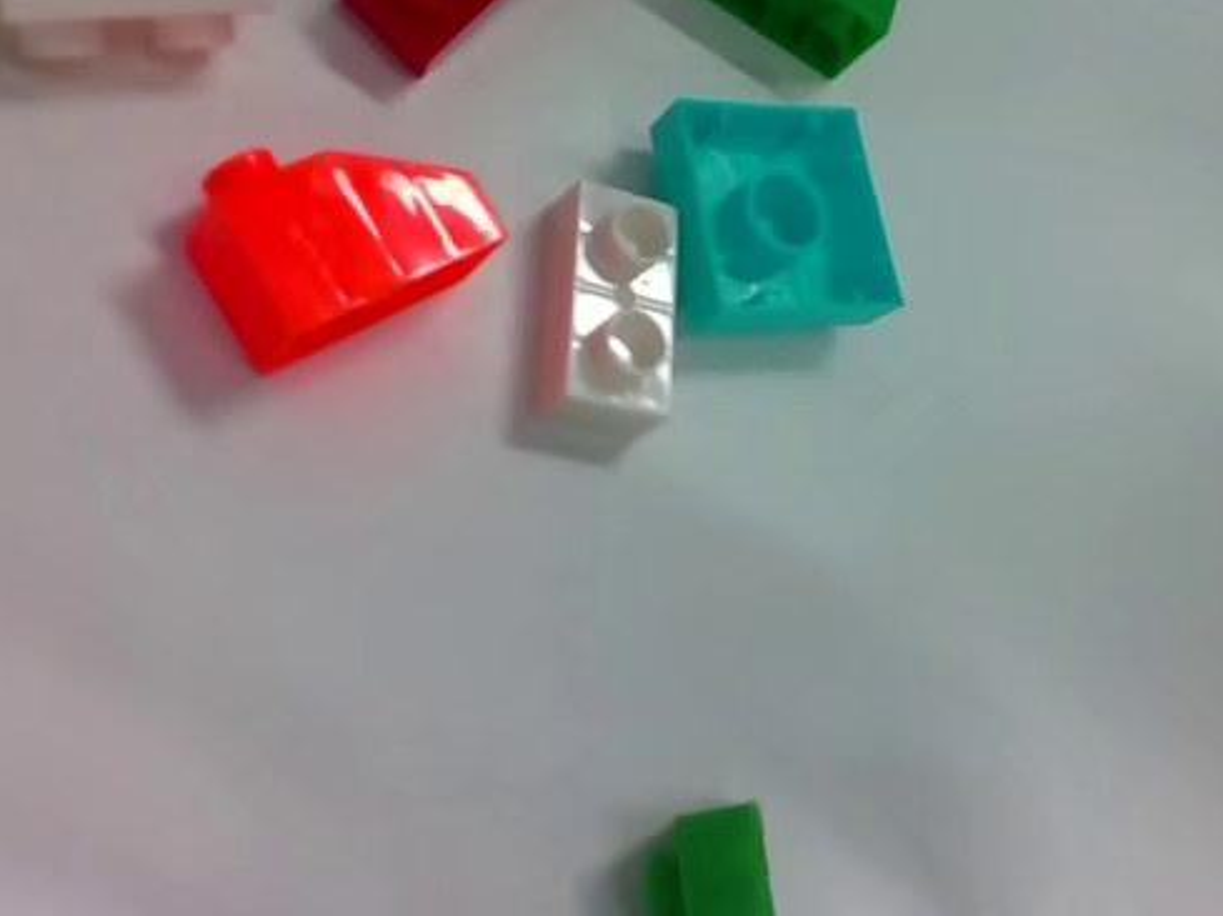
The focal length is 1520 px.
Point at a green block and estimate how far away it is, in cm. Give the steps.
Location: (711, 869)
Opposite edges: (646, 858), (766, 858)
Span in pixels = 766 - 646 = 120 px
Actual span: about 1.5 cm
Depth = focal length * actual span / span in pixels = 1520 * 1.5 / 120 = 19.0 cm
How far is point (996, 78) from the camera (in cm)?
26.4
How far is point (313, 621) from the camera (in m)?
0.177
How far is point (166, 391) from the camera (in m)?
0.177
